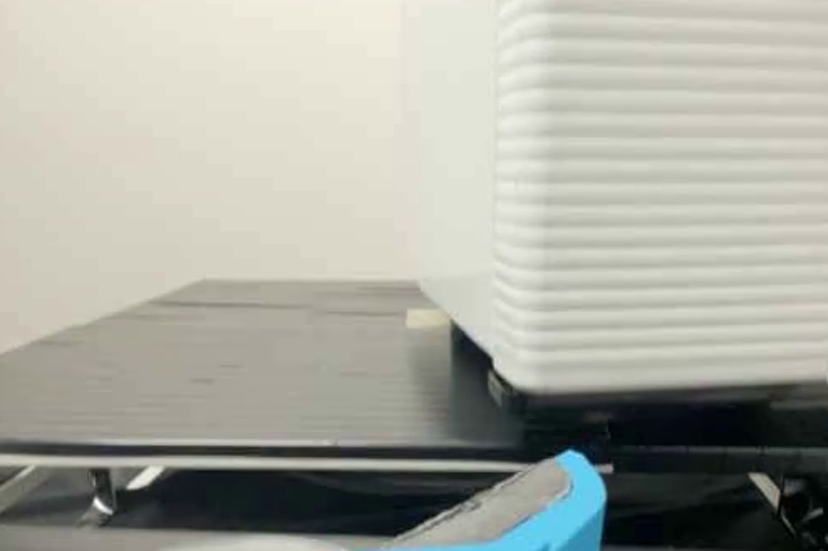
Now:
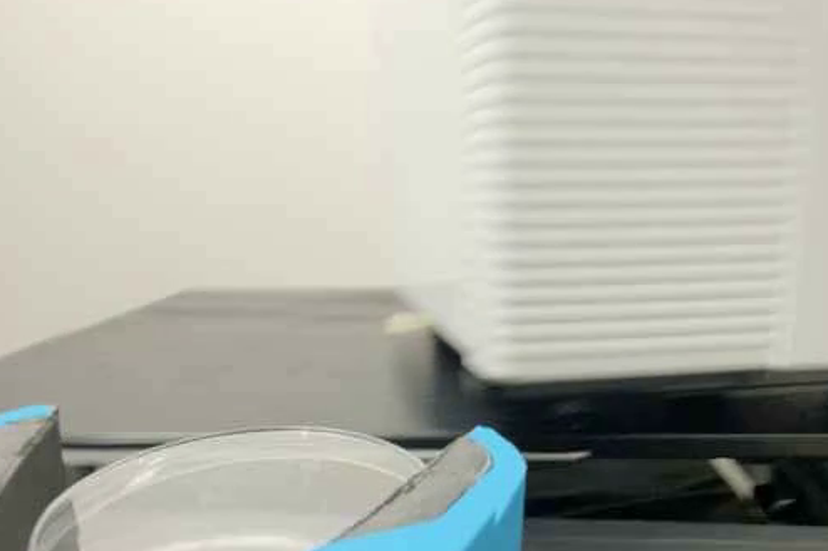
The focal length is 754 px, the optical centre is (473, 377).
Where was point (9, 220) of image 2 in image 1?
[22, 210]
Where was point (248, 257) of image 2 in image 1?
[263, 249]
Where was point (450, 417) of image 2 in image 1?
[469, 426]
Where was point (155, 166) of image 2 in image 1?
[169, 156]
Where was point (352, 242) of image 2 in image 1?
[369, 235]
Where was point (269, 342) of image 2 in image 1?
[282, 339]
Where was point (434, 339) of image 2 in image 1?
[457, 336]
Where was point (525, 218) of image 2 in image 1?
[557, 217]
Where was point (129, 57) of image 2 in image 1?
[144, 45]
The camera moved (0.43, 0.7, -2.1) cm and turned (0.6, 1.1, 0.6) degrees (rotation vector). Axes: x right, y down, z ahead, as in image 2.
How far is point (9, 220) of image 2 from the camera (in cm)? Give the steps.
Match in image 1: (22, 210)
Lens distortion: small
With the camera's turn undone = (22, 210) rotated by (-0.6, -1.1, -0.6) degrees = (1, 221)
Parallax in x = 1 - 9 = -8 px, too small to triangulate
Depth by eye ≈ 95.6 cm
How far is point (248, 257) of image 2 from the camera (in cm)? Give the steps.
Match in image 1: (263, 249)
Lens distortion: small
With the camera's turn undone = (263, 249) rotated by (-0.6, -1.1, -0.6) degrees = (246, 259)
Parallax in x = 246 - 248 = -2 px, too small to triangulate
Depth by eye ≈ 96.8 cm
